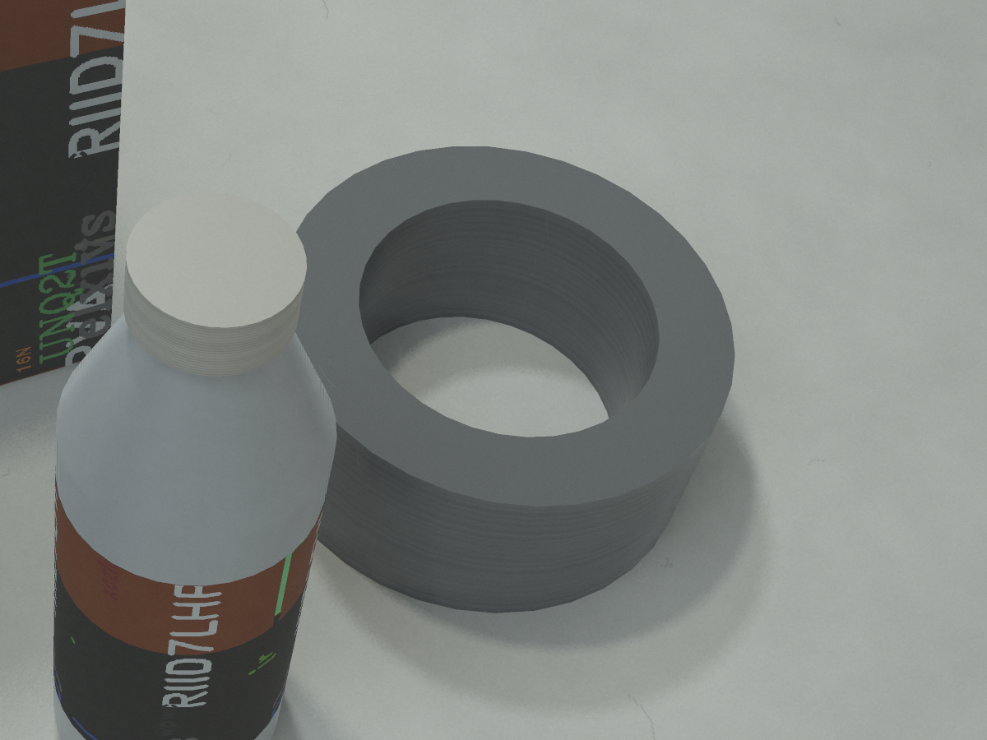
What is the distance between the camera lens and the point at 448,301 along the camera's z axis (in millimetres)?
505

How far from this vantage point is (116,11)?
38.8 cm

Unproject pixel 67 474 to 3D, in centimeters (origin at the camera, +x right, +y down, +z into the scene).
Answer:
(-7.7, 1.9, 33.1)

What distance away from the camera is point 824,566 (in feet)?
1.584

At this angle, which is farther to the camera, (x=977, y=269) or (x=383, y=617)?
(x=977, y=269)

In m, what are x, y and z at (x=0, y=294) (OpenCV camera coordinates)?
(-0.119, -0.018, 0.440)

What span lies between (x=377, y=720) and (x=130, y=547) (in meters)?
0.118

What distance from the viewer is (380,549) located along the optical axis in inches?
17.42

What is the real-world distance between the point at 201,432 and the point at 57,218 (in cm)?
13.4

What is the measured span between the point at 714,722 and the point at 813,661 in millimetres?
34

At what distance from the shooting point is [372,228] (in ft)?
1.512

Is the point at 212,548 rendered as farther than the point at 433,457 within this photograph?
No

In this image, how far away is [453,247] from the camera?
0.487 meters

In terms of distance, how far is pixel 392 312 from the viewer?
0.496 metres

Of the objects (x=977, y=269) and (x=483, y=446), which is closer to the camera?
(x=483, y=446)

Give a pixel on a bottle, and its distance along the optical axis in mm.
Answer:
(189, 484), 319 mm

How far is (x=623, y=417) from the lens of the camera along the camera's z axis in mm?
439
